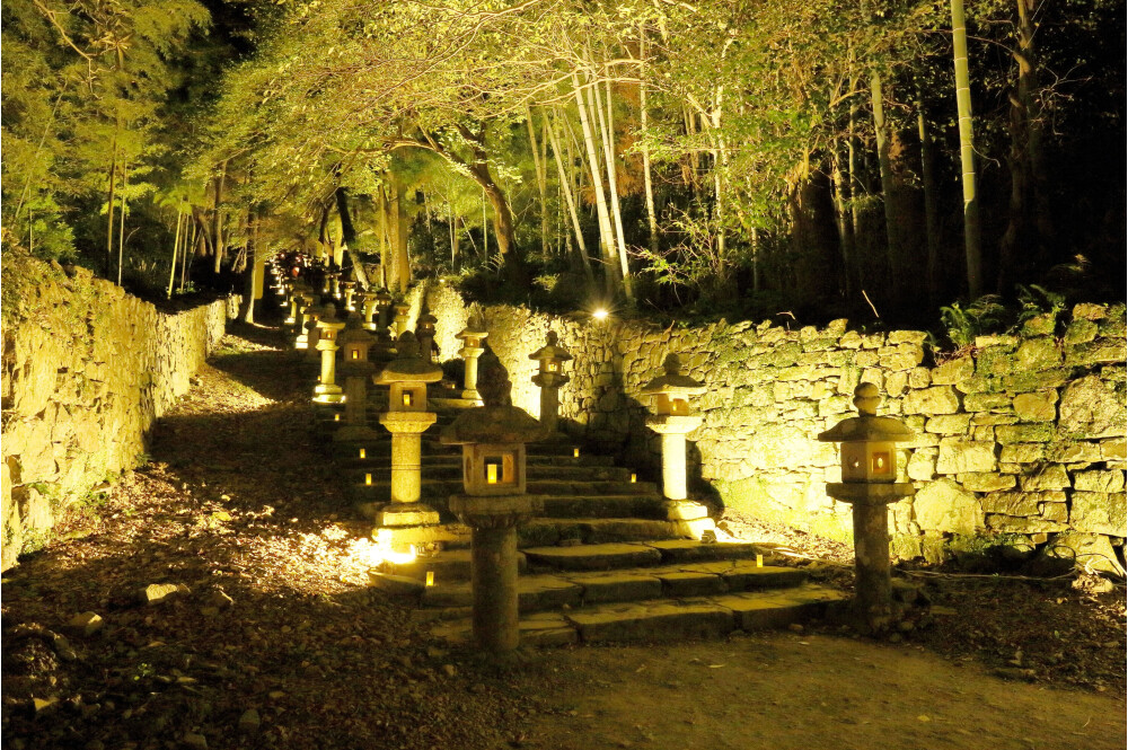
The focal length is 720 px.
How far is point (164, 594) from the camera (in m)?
4.355
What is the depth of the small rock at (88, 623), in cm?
383.0
